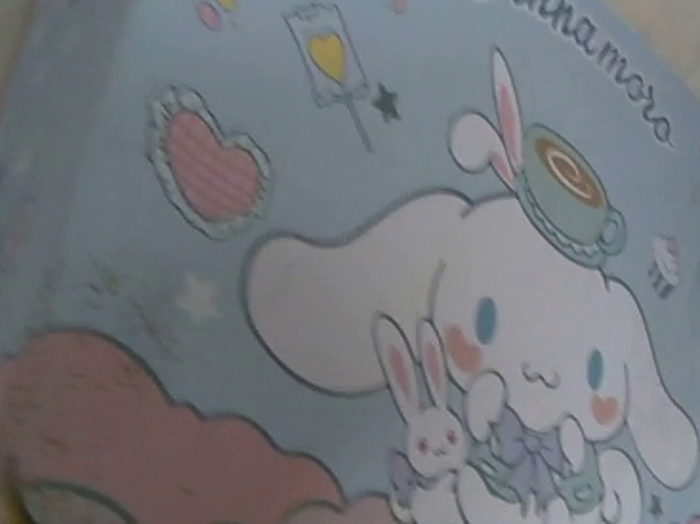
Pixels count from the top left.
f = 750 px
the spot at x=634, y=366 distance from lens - 157 mm
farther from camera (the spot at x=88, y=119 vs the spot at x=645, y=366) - the spot at x=645, y=366
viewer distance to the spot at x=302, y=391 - 100 mm
